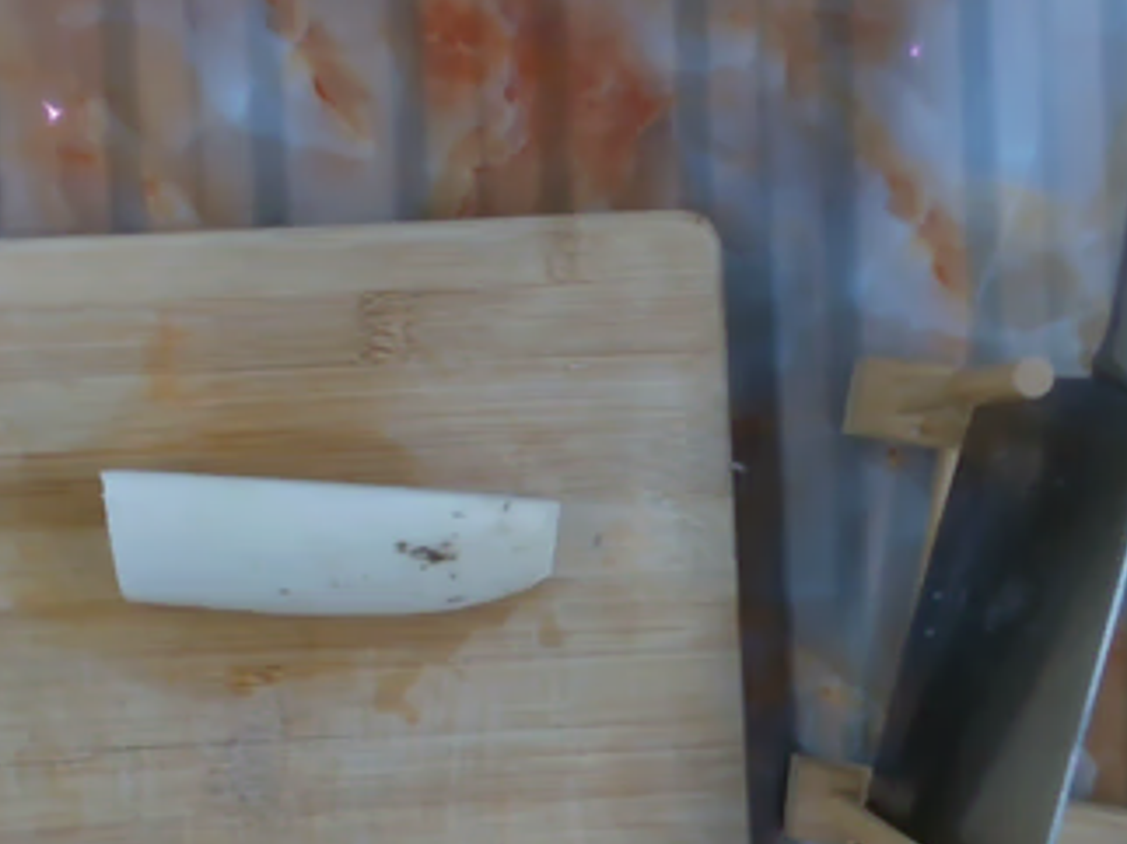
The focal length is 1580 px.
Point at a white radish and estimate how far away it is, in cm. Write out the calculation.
Pixel: (274, 548)
Edges: (110, 537), (550, 563)
Size in the image = √((550 - 110)² + (563 - 537)²) = 441 px
Real size ≈ 11.3 cm
Distance = focal length × real size / size in the image = 1580 × 11.3 / 441 = 40.5 cm
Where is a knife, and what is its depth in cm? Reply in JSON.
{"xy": [1006, 646], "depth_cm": 38.7}
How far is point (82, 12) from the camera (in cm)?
44.2
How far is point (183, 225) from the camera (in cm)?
44.4
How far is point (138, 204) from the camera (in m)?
0.443
